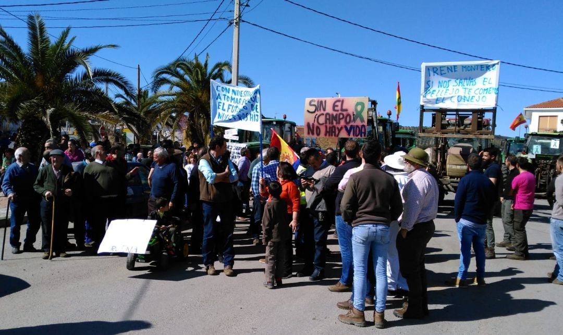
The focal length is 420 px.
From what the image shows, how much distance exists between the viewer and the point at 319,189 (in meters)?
5.71

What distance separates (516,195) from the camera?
7.66m

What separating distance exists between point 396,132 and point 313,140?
611 centimetres

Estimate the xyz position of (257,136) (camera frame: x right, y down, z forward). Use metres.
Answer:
(-1.03, -1.36, 18.30)

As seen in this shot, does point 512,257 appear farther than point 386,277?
Yes

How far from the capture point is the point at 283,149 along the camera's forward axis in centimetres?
755

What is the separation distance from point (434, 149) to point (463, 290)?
8144 mm

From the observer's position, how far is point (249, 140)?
58.5ft

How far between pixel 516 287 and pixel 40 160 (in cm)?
1364

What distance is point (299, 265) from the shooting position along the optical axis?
272 inches

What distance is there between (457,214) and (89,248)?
6215 mm

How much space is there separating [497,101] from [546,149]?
33.1 ft

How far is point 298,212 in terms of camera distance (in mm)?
6066

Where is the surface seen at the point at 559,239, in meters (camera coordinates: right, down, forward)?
(4.05, 1.06, 6.15)

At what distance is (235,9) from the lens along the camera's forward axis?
15406mm

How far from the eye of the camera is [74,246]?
7.56 m

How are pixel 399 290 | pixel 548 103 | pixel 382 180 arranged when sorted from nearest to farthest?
1. pixel 382 180
2. pixel 399 290
3. pixel 548 103

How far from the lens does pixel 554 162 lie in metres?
17.8

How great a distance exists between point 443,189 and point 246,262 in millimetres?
8294

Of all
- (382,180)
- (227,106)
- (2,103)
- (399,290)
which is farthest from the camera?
(2,103)

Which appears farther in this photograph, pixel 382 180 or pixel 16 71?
pixel 16 71

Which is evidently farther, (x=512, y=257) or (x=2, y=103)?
(x=2, y=103)

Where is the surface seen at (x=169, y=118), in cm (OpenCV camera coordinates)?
(-582, -254, 2184)
